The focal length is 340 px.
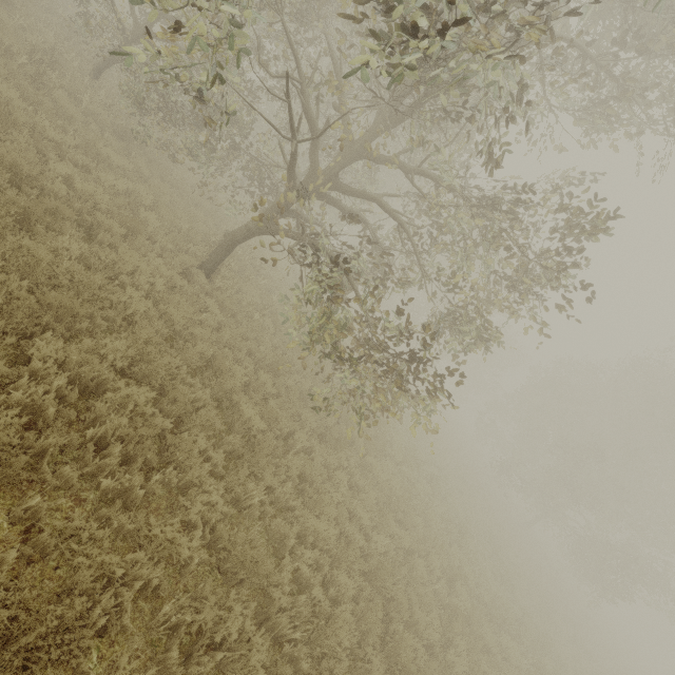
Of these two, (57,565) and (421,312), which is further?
(421,312)

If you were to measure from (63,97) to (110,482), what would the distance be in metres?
9.87

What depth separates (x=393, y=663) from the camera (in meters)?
5.70

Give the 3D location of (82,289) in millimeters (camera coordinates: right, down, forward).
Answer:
(-3997, -753, 5297)

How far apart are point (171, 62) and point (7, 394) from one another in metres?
4.28

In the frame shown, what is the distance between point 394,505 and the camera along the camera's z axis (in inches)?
376

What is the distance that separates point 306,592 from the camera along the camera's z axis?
5434 mm

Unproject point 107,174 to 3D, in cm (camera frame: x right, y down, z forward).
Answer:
(-555, -392, 812)

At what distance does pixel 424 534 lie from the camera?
33.8 feet

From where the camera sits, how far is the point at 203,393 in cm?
605

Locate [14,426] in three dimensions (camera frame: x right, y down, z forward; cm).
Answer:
(-324, 89, 338)

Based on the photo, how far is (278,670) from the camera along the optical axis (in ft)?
13.0

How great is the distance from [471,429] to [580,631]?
28.4 metres

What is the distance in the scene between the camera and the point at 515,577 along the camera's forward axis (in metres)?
15.0

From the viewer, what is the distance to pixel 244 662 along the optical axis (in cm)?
408

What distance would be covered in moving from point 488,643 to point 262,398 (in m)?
8.80

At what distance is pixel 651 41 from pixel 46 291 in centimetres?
1184

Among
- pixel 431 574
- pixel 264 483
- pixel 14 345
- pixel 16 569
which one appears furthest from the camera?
pixel 431 574

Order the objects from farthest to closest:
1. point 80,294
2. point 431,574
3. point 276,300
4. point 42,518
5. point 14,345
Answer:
point 276,300 > point 431,574 > point 80,294 > point 14,345 > point 42,518

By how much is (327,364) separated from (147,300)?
772 centimetres

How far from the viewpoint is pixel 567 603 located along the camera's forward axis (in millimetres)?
21984

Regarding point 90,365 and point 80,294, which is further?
point 80,294
